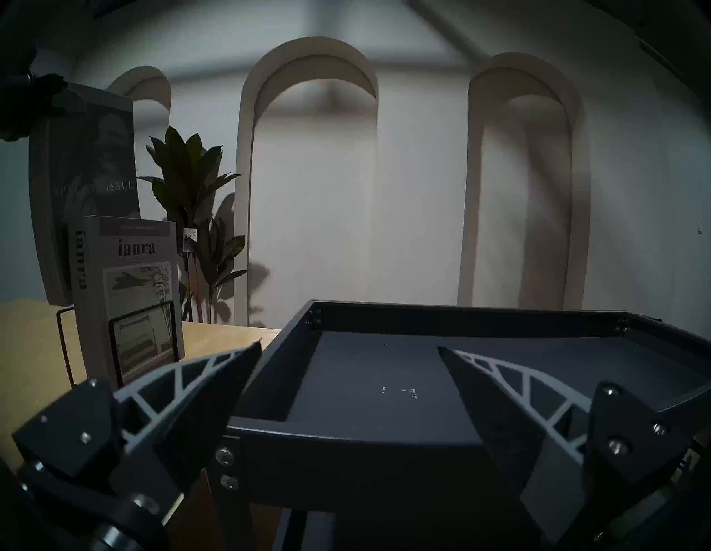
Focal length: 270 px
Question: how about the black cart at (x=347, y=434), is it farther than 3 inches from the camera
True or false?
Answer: True.

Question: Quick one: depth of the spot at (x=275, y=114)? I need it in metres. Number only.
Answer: 1.629

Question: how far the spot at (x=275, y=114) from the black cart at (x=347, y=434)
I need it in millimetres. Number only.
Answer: 1920

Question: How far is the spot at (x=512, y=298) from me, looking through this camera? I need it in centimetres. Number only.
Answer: 165.3

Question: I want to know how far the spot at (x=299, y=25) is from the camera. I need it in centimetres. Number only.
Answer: 137.7

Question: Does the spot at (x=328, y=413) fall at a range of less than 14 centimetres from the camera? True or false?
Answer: False.

